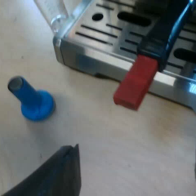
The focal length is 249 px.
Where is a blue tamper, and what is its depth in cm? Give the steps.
Location: (33, 102)
Opposite edges: (7, 87), (51, 113)
Span in the image = √((51 - 7)² + (113 - 87)²) = 51 px
Real span ≈ 7.3 cm
Depth = focal length · real span / span in the image = 249 · 7.3 / 51 = 35.6 cm
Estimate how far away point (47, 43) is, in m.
0.464
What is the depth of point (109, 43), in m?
0.370
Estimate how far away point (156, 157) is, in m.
0.337
